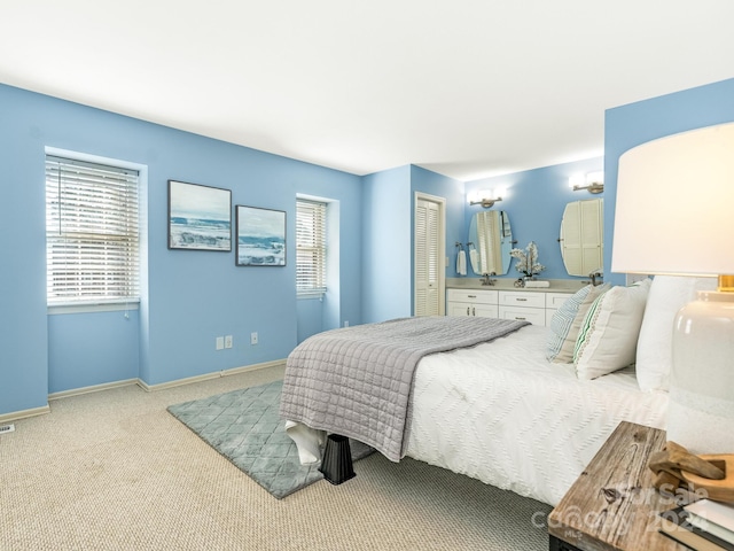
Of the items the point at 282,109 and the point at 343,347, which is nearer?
the point at 343,347

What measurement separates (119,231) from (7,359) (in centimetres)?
133

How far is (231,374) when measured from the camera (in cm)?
404

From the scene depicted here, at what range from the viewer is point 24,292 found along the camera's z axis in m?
2.88

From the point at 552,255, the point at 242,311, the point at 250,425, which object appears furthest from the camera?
the point at 552,255

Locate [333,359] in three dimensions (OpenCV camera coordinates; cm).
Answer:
(-18, 44, 204)

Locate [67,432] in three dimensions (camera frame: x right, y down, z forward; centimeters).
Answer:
(-203, 106, 262)

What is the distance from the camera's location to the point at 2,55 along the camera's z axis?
7.90 feet

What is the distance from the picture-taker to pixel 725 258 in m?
0.68

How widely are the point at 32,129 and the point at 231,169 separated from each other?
159 cm

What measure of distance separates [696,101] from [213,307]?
4.43m

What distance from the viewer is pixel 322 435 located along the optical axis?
7.64 feet

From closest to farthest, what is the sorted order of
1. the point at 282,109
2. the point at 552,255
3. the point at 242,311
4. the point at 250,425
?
1. the point at 250,425
2. the point at 282,109
3. the point at 242,311
4. the point at 552,255

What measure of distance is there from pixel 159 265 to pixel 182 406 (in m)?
1.32

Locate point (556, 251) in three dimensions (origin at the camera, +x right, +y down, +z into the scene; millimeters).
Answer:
(2394, -297, 4895)

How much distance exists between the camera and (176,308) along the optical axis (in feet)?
12.1

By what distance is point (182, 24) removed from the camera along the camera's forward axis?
211 cm

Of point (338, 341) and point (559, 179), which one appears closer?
point (338, 341)

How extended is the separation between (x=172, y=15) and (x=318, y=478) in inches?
99.6

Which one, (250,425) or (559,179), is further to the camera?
(559,179)

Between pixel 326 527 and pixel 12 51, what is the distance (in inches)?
127

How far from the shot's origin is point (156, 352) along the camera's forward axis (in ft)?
11.6

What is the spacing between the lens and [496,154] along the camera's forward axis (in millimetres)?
4461
